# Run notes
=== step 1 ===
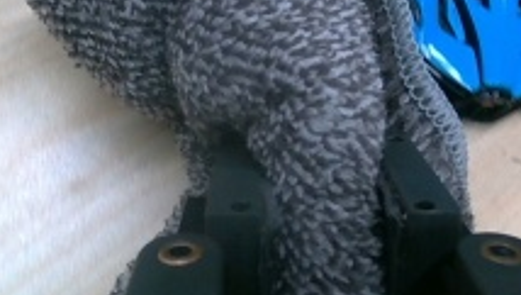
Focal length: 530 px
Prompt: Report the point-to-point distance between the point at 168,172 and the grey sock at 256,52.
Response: Roughly 5.3 centimeters in a straight line.

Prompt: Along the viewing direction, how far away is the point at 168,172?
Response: Approximately 12.1 centimeters.

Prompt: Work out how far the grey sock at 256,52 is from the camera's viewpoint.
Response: 7.5 centimeters or so.

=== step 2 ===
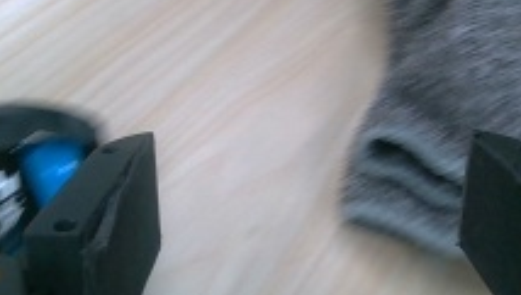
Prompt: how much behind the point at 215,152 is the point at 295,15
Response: Something like 3.5 centimeters.

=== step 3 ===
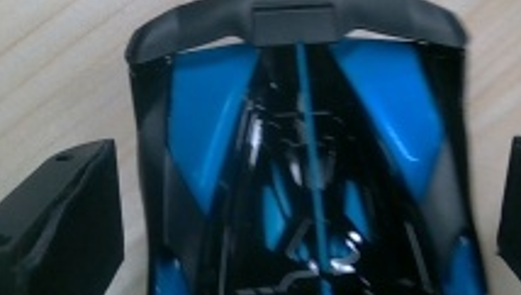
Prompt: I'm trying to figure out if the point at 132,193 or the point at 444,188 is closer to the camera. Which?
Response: The point at 444,188.

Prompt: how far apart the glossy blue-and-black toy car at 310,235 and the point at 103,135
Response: I'd say 6.6 centimeters.

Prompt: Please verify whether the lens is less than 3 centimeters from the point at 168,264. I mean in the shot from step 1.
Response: no

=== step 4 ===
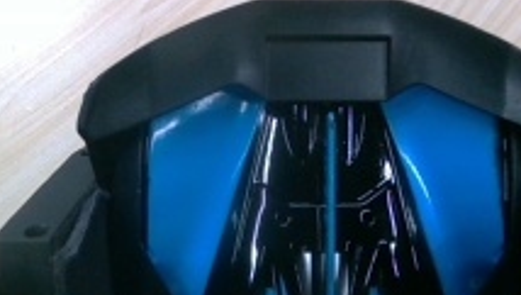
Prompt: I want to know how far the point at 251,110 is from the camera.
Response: Roughly 7.6 centimeters.

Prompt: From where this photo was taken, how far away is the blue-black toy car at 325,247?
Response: Close to 7.7 centimeters.

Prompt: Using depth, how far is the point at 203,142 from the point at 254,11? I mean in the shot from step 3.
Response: Roughly 3.0 centimeters in a straight line.

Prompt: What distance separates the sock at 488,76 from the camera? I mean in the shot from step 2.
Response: Its depth is about 17.7 centimeters.

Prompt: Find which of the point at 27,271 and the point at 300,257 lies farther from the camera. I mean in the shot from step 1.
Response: The point at 27,271, it's more distant.

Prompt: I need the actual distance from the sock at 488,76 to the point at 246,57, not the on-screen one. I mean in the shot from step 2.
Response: Roughly 9.2 centimeters.

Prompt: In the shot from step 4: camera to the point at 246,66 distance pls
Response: I'd estimate 7.5 centimeters.

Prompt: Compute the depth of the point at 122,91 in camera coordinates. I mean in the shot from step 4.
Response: Estimated at 7.7 centimeters.

